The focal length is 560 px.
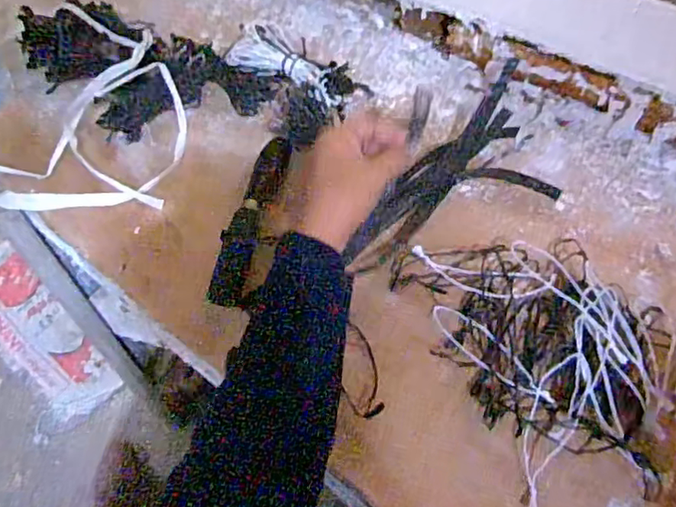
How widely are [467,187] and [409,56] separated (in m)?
0.204

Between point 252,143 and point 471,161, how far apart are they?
0.233 metres

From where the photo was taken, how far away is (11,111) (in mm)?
643

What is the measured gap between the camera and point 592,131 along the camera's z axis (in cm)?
58.5

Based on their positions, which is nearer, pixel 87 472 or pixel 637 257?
pixel 637 257

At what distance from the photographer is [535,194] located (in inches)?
21.51

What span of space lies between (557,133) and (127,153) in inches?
17.53

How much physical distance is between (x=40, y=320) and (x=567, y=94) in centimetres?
123.2

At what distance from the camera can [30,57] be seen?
63.6 centimetres

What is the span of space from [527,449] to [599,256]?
0.193 metres

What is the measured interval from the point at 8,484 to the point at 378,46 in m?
1.113

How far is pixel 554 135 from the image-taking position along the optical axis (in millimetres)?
584

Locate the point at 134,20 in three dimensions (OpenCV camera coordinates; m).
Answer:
(-0.244, -0.278, 0.663)

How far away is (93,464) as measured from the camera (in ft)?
3.845

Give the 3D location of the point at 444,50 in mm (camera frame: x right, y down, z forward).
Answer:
(123, -235, 663)

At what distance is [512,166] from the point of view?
1.840ft

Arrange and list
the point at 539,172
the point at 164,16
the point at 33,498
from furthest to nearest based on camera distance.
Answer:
the point at 33,498
the point at 164,16
the point at 539,172

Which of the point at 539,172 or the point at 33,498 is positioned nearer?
the point at 539,172

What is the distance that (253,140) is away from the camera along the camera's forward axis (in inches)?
24.23

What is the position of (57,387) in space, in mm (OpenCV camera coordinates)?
(-635, 303, 1238)

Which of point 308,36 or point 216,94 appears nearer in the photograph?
point 216,94

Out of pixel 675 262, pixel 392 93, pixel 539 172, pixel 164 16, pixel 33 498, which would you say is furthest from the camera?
pixel 33 498

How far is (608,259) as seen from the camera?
51.0 cm
